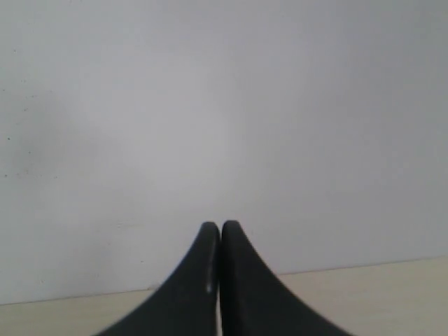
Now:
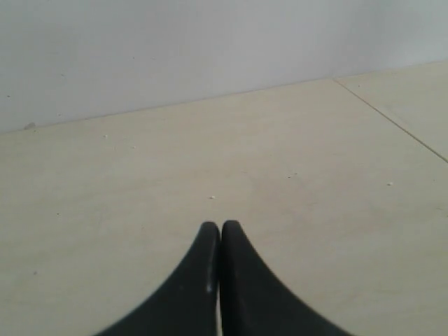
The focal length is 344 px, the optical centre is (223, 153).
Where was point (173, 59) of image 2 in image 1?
[286, 241]
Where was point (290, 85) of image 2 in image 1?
[402, 268]
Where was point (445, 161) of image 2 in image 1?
out of view
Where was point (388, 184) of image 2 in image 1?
out of view
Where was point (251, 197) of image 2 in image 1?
out of view
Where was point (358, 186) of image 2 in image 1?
out of view
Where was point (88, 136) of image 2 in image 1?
hidden
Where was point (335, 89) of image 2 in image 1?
out of view
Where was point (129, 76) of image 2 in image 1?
hidden
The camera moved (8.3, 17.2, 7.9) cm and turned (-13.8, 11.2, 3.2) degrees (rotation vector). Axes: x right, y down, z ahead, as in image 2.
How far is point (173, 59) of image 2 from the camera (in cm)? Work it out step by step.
In image 1: (286, 241)
Lens distortion: small
Corrected for the turn = (286, 241) rotated by (13.8, -11.2, -3.2) degrees = (219, 154)
Parallax in y = 154 - 59 = 95 px
Pixels from centre = 154 - 153 = 1 px
Depth = (focal length * move down - pixels from centre * move ahead) / parallax = (344 * 17.2 - 1 * 7.9) / 95 = (5916.8 - 7.9) / 95 = 5908.9 / 95 = 62.2 cm
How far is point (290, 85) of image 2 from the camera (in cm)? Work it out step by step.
In image 1: (402, 268)
Lens distortion: small
Corrected for the turn = (402, 268) rotated by (13.8, -11.2, -3.2) degrees = (321, 169)
Parallax in y = 169 - 85 = 84 px
Pixels from centre = 169 - 153 = 16 px
Depth = (focal length * move down - pixels from centre * move ahead) / parallax = (344 * 17.2 - 16 * 7.9) / 84 = (5916.8 - 126.4) / 84 = 5790.4 / 84 = 68.9 cm
